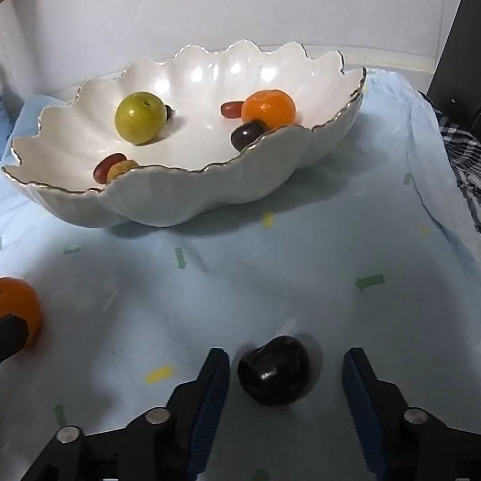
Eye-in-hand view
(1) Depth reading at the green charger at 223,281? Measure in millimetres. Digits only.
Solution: not in frame
